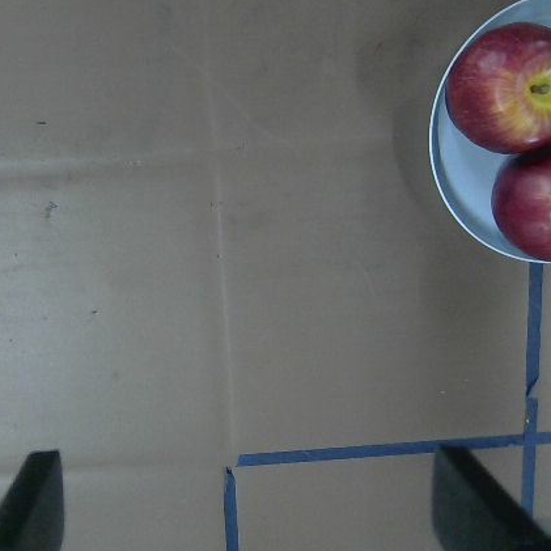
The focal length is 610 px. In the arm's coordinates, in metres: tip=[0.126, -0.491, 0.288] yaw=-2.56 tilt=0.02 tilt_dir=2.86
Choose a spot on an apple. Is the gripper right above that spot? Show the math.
Apple: pixel (517, 85)
Going straight down, the gripper lands at: (214, 278)
Gap right in the image ≈ 0.176 m
Gap up in the image ≈ 0.125 m
Image right, in the arm's axes = (cos(yaw), sin(yaw)) = (cos(-2.56), sin(-2.56)) = (-0.836, -0.549)
Image up, in the arm's axes = (-sin(yaw), cos(yaw)) = (0.549, -0.836)
Move = gap right × image right + gap up × image up = 0.176 × (-0.836, -0.549) + 0.125 × (0.549, -0.836) = (-0.079, -0.201) m
Target = tip + move = (0.126, -0.491) + (-0.079, -0.201) = (0.047, -0.692) m
Distance to move = √((-0.079)² + (-0.201)²) = 0.216 m
Lined up (within 0.02 m)? 0.216 ≥ 0.02, so no
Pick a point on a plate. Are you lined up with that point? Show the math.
Plate: pixel (465, 168)
Going straight down, the gripper lands at: (214, 278)
Gap right in the image ≈ 0.175 m
Gap up in the image ≈ 0.077 m
Image right, in the arm's axes = (cos(yaw), sin(yaw)) = (cos(-2.56), sin(-2.56)) = (-0.836, -0.549)
Image up, in the arm's axes = (-sin(yaw), cos(yaw)) = (0.549, -0.836)
Move = gap right × image right + gap up × image up = 0.175 × (-0.836, -0.549) + 0.077 × (0.549, -0.836) = (-0.104, -0.160) m
Target = tip + move = (0.126, -0.491) + (-0.104, -0.160) = (0.022, -0.651) m
Distance to move = √((-0.104)² + (-0.160)²) = 0.191 m
Lined up (within 0.02 m)? 0.191 ≥ 0.02, so no
